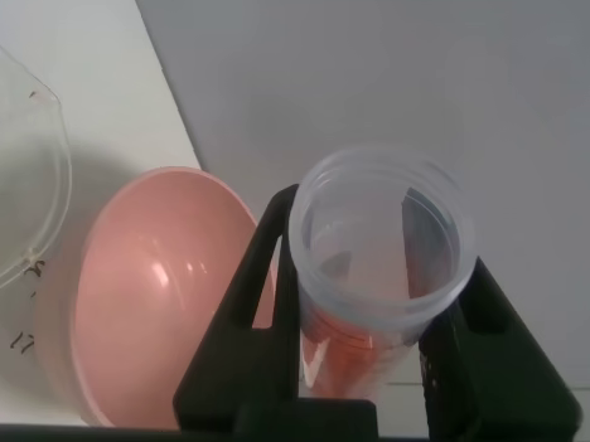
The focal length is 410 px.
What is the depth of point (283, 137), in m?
0.314
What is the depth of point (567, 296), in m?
0.291
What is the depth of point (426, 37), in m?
0.252
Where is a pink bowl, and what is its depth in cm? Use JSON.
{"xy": [136, 282], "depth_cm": 25.7}
